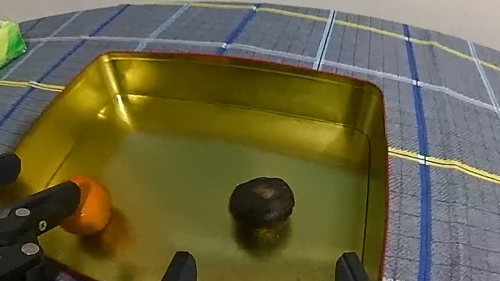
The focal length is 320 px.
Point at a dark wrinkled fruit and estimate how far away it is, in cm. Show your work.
Pixel: (259, 203)
Edge pixels: (229, 205), (294, 201)
Apparent size = sqrt((294 - 229)**2 + (205 - 201)**2) = 65 px
Physical size ~ 3.7 cm
Depth = focal length * physical size / apparent size = 320 * 3.7 / 65 = 18.2 cm
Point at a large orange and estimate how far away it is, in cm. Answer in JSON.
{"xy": [90, 217], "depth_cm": 17.5}
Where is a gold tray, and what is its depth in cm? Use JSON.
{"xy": [169, 130], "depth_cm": 24.9}
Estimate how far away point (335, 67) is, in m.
0.311
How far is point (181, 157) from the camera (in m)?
0.232
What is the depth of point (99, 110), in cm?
26.0
